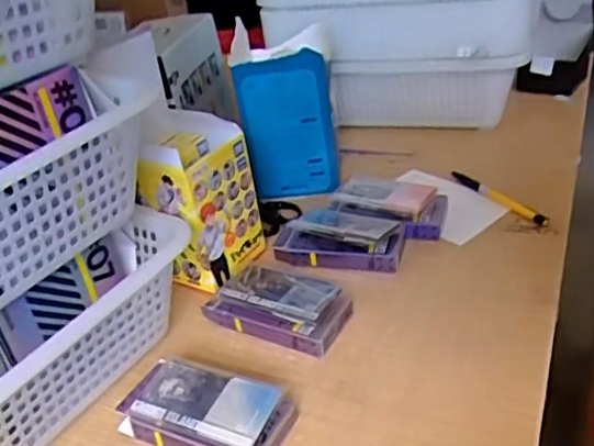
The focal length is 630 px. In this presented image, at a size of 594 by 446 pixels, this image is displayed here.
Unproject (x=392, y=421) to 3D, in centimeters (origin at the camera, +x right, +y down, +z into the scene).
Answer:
(7.0, 14.4, 45.8)

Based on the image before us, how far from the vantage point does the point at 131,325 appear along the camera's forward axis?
0.51 meters

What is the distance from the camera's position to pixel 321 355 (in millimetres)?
523

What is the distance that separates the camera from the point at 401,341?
52.7 cm

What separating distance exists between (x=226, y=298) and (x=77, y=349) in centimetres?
14.4

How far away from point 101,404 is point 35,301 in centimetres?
10.0

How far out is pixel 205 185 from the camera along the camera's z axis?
1.887 ft

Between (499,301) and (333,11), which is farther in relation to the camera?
(333,11)

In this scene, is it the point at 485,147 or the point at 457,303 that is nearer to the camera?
the point at 457,303

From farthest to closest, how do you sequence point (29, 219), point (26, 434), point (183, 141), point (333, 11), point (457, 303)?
point (333, 11), point (183, 141), point (457, 303), point (26, 434), point (29, 219)

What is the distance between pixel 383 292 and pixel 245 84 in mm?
284

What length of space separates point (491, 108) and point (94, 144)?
626 mm

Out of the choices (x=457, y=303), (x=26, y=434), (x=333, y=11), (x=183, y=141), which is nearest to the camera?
(x=26, y=434)

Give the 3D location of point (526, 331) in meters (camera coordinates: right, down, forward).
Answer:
(0.194, 0.092, 0.533)

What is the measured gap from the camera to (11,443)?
1.428 feet

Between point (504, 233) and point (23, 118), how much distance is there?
467 millimetres

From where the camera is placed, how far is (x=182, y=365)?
48.7 centimetres

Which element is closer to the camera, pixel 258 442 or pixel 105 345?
pixel 258 442

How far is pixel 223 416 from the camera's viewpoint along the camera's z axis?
0.44 meters

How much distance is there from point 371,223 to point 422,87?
0.30 metres

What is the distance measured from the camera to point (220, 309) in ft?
1.86

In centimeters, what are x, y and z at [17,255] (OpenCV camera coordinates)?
(-18.2, 2.1, 41.0)

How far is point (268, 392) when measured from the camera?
45.6 centimetres
